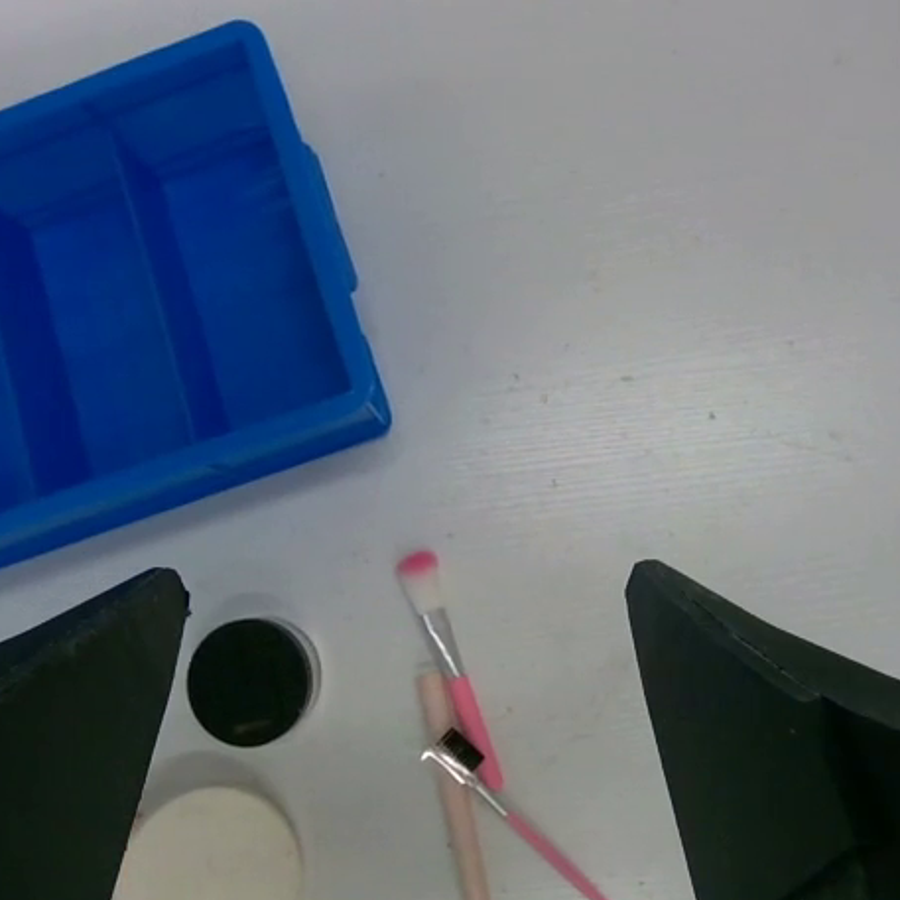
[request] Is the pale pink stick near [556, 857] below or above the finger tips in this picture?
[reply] below
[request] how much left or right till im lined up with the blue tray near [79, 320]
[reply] 19.0 cm to the left
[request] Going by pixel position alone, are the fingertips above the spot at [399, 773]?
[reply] yep
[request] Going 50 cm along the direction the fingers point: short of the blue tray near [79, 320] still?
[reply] nope
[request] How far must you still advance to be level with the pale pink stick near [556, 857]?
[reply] 1.9 cm
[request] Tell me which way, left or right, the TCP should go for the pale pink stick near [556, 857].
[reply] right
